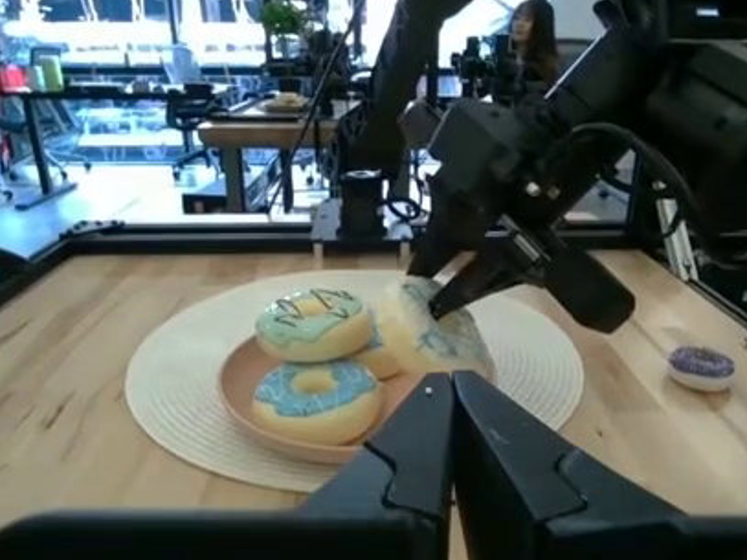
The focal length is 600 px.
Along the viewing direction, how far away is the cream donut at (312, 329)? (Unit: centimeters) Depth: 40.0 cm.
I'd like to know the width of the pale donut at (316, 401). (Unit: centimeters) About 8.0 cm across.
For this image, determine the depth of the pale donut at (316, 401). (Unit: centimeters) I'd estimate 36.8 cm.
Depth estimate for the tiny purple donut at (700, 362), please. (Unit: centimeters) Depth: 46.1 cm.
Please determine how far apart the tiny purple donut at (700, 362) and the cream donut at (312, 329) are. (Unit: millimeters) About 300 mm apart.
